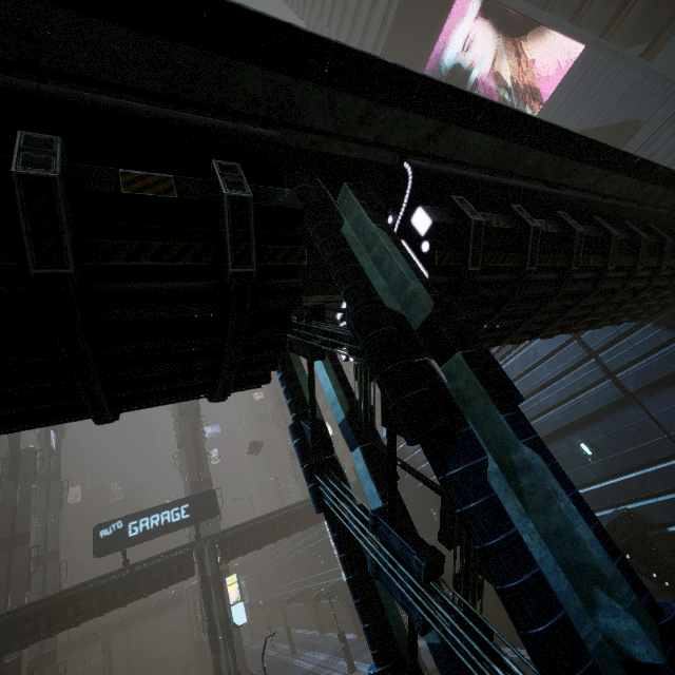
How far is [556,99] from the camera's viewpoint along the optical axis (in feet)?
77.0

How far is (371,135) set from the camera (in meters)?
4.49

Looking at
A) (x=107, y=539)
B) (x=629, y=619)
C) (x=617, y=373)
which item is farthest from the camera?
(x=107, y=539)

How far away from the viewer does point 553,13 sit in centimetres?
2614

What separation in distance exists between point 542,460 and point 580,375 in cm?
1376

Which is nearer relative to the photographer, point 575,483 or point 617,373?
point 617,373

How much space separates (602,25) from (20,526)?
200ft

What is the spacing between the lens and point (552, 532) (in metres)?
2.74

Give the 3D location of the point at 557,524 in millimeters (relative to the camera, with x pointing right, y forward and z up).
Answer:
(1755, 2693, -1494)

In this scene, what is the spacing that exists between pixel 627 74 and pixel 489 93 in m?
27.7

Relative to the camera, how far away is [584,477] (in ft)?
47.1

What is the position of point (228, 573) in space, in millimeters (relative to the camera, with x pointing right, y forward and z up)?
(-10714, 33125, -23136)

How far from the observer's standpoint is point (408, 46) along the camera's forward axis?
107ft

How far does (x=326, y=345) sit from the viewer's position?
4062mm

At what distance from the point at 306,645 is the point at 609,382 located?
44807 millimetres

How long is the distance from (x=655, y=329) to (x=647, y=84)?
691 inches

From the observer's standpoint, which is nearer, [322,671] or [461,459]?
[461,459]

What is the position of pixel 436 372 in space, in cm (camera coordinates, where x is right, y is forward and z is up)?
(91, 310, -32)

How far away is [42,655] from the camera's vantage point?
3291cm

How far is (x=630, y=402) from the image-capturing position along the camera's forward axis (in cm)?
1272

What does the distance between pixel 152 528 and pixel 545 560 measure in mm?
28025

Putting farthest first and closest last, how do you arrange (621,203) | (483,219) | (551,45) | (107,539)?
(551,45) > (107,539) > (621,203) > (483,219)
